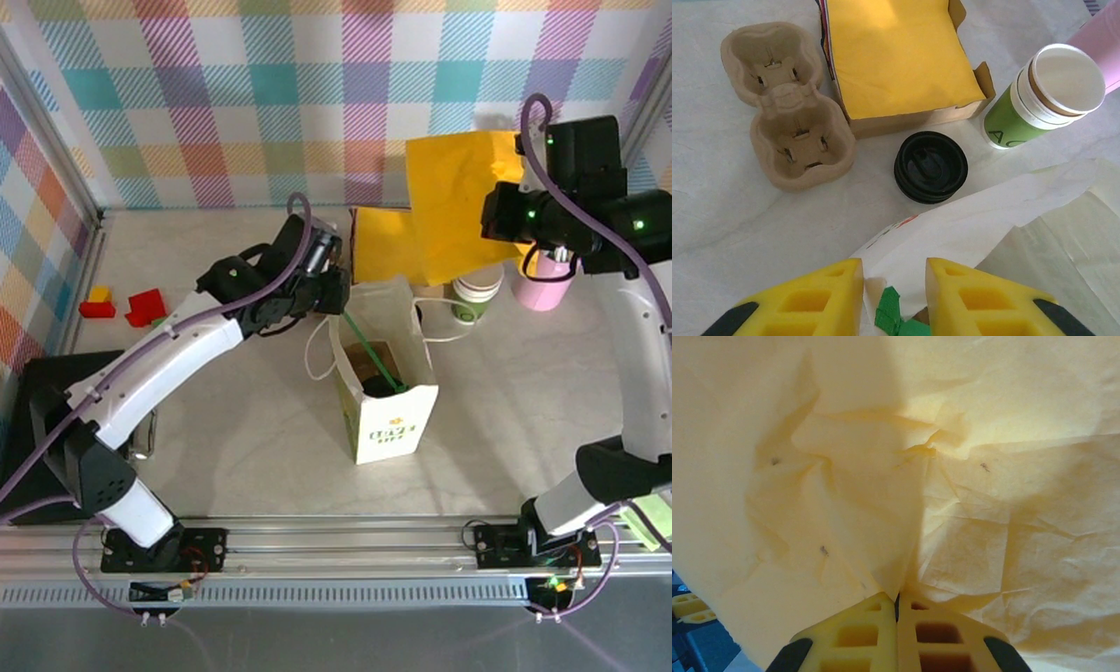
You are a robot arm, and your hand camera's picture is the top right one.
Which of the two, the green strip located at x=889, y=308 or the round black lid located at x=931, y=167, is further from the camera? The round black lid.
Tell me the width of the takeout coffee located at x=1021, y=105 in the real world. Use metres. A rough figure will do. 0.08 metres.
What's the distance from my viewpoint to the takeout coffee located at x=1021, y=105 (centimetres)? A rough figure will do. 32 centimetres.
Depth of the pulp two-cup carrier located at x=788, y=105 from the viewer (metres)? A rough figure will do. 0.31 metres.
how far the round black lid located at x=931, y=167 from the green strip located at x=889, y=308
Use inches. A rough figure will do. 11 inches.
